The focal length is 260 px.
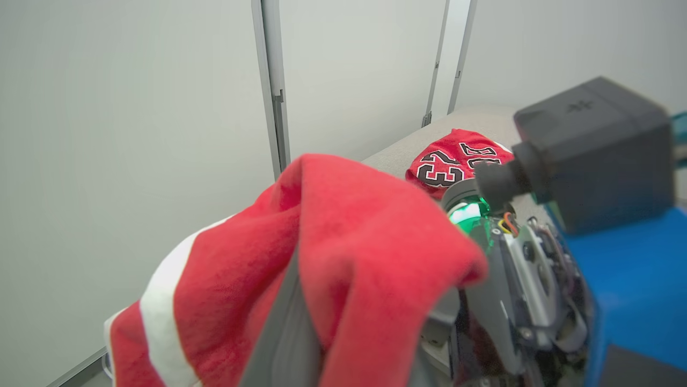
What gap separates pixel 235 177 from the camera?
0.667 m

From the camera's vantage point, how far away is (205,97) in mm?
544

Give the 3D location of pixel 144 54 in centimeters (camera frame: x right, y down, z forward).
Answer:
(-34.1, -22.9, 43.7)

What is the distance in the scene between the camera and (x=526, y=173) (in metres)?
0.069

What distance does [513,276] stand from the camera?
4.40 inches

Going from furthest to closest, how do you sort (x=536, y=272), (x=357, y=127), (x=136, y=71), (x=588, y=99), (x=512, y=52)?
1. (x=512, y=52)
2. (x=357, y=127)
3. (x=136, y=71)
4. (x=536, y=272)
5. (x=588, y=99)

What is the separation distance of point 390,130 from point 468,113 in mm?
358

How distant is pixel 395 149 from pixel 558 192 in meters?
0.666

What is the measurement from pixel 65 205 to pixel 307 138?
1.894 feet

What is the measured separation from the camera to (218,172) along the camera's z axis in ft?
2.045

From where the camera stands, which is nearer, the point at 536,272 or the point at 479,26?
the point at 536,272

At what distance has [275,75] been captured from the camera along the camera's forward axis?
2.190 feet

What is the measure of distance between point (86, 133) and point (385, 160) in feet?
1.906

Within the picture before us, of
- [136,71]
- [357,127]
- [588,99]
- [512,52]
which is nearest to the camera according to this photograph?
[588,99]

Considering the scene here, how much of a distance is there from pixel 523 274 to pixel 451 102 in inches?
60.40

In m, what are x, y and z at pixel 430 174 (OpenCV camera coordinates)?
(0.160, -0.021, 0.475)

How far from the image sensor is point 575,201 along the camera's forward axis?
0.064m

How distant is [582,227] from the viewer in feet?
0.220

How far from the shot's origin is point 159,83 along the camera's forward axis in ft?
1.541

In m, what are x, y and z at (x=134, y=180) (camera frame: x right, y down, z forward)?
(-0.394, -0.011, 0.487)

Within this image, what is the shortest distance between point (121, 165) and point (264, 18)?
439 millimetres

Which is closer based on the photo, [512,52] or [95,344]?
[95,344]

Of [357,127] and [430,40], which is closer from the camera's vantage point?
[357,127]
